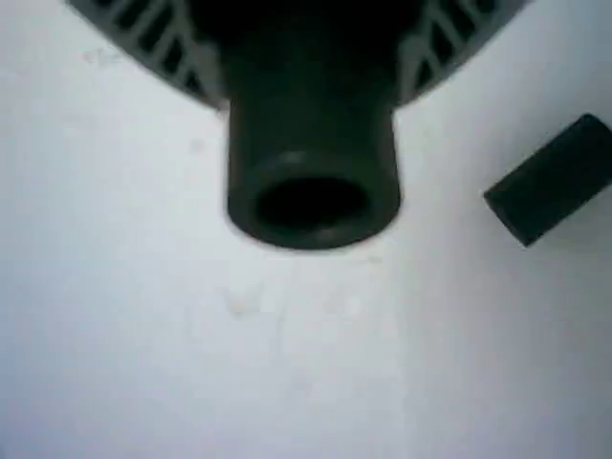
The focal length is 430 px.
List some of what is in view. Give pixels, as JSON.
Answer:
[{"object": "black cylindrical sleeve", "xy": [312, 168]}]

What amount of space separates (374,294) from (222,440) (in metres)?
0.123

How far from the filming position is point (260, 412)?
25.2 cm

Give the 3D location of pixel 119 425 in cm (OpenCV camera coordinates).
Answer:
(-11.4, 11.2, 24.9)

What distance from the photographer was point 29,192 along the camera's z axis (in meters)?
0.270

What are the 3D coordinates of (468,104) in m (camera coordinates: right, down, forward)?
(0.099, -0.082, 0.283)

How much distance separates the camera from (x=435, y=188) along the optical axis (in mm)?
277

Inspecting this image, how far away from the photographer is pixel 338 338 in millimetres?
261

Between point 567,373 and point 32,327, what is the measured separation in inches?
12.62

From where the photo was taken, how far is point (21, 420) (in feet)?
0.814

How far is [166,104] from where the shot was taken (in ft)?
0.918

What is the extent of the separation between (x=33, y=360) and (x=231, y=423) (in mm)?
123

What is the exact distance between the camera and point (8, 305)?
0.259m

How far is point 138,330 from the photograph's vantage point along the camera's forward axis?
0.849 feet

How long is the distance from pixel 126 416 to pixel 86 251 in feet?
0.330
